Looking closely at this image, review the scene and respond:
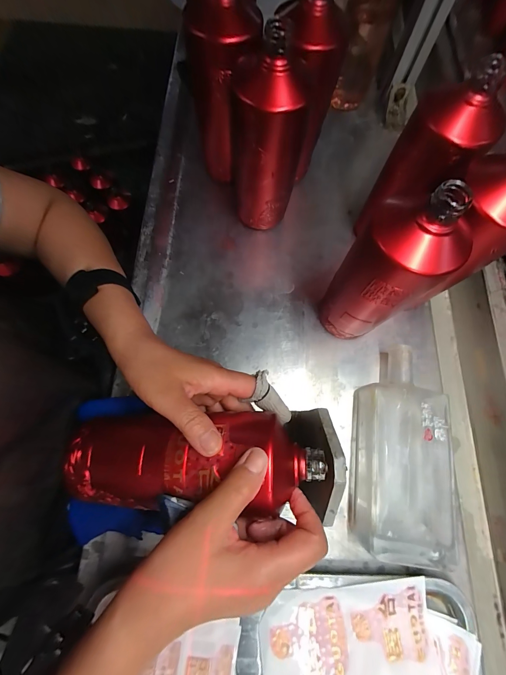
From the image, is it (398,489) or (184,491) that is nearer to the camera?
(184,491)

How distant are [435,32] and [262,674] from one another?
89.8cm

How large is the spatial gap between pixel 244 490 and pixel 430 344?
0.34 metres

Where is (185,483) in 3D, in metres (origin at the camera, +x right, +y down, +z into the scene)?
(-0.050, 0.109, 0.217)

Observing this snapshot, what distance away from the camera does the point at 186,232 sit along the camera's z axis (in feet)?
1.41

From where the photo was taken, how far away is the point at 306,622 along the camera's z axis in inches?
11.55

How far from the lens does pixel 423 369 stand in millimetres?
386

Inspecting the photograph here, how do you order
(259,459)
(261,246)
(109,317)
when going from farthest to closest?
1. (261,246)
2. (109,317)
3. (259,459)

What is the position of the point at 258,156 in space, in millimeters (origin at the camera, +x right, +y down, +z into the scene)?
(6, -195, 313)

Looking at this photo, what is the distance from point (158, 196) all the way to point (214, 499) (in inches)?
16.66

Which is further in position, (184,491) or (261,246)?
(261,246)

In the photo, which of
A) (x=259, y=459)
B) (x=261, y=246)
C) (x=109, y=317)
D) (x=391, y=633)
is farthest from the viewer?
(x=261, y=246)

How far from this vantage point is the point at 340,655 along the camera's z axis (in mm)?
290

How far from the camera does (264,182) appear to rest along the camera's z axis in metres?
0.35

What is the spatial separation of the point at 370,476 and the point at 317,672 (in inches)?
7.53

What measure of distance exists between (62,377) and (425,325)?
0.45 meters

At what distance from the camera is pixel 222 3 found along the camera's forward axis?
0.29m

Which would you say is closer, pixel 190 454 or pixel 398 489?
pixel 190 454

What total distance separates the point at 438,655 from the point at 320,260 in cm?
46.2

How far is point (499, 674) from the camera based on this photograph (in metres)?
0.32

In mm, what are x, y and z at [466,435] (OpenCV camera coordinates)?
(292, 134, 395)

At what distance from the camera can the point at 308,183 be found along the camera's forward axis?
474mm

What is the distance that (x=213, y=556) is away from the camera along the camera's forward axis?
0.597 ft
